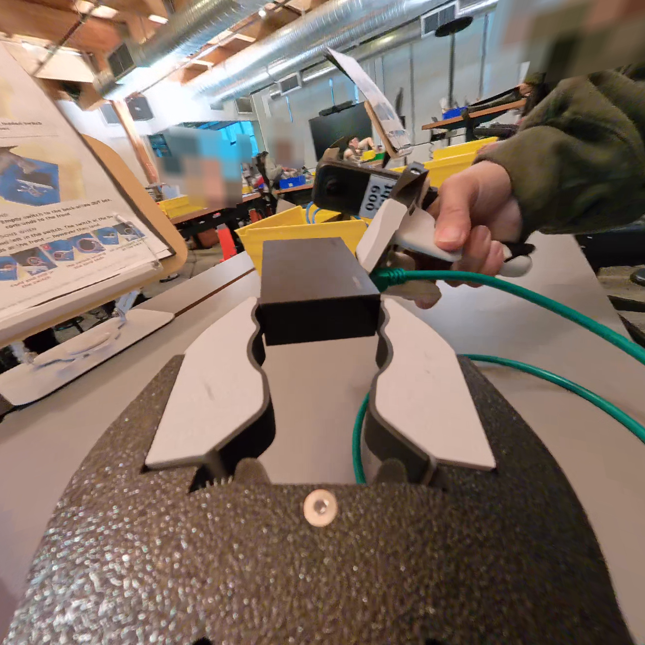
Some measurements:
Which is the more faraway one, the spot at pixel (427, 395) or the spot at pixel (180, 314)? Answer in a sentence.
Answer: It's the spot at pixel (180, 314).
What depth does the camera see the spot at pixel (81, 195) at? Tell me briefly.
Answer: Close to 37.5 cm.
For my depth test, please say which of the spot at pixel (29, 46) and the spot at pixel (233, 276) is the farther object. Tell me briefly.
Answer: The spot at pixel (29, 46), I'd say.
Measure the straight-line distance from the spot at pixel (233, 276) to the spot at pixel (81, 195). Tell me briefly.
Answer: Somewhere around 28.7 cm.
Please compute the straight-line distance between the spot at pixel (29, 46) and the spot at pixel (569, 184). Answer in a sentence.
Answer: That's roughly 701.1 cm.
